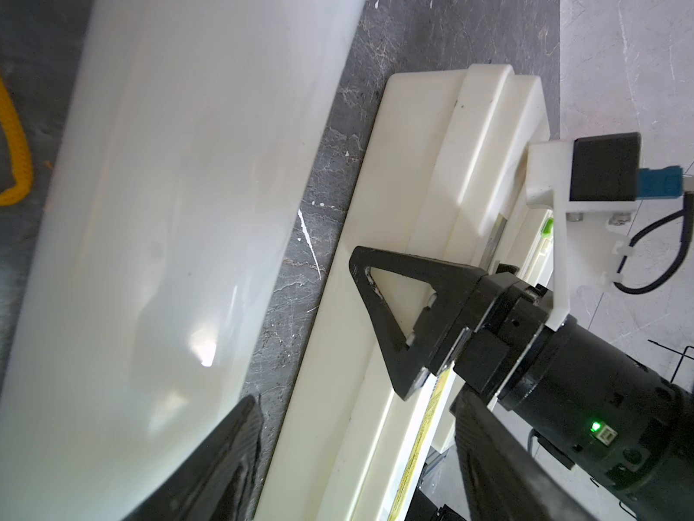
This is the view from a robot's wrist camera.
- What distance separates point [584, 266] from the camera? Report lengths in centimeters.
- roughly 14.2 centimeters
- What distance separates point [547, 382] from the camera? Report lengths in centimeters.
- roughly 13.2 centimeters
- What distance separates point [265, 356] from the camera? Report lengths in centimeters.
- roughly 19.2 centimeters
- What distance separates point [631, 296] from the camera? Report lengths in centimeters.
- roughly 66.0 centimeters
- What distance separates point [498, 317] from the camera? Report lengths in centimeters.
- roughly 13.0 centimeters
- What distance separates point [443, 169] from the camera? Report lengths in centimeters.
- roughly 15.5 centimeters
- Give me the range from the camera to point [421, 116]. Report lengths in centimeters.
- roughly 16.8 centimeters
